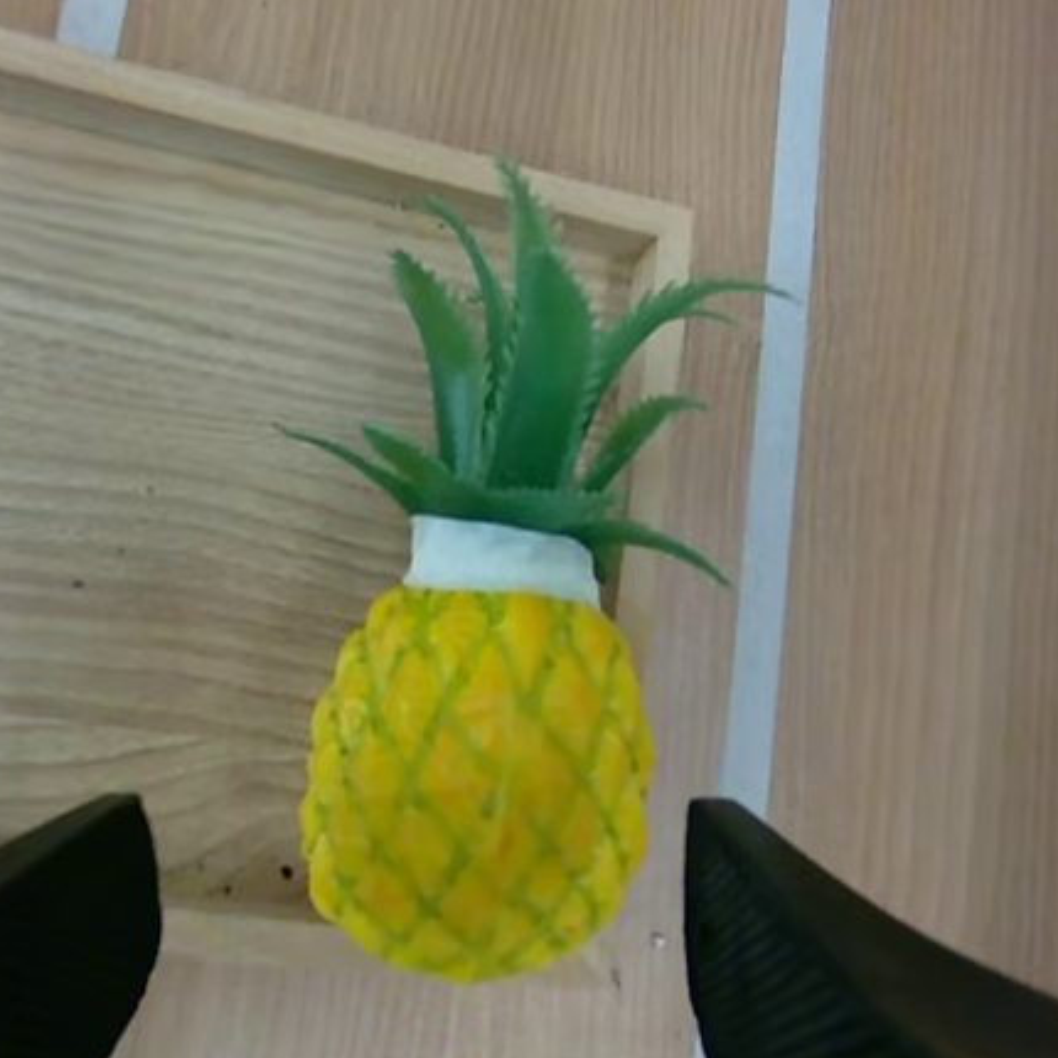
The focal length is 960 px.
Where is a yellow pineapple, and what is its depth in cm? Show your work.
Pixel: (478, 771)
Opposite edges: (368, 951), (572, 276)
Apparent size = sqrt((572 - 368)^2 + (951 - 276)^2) = 705 px
Real size ≈ 10.9 cm
Depth = focal length * real size / apparent size = 960 * 10.9 / 705 = 14.8 cm
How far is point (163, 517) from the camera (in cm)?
18.6
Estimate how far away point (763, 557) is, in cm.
22.5
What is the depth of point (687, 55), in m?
0.233
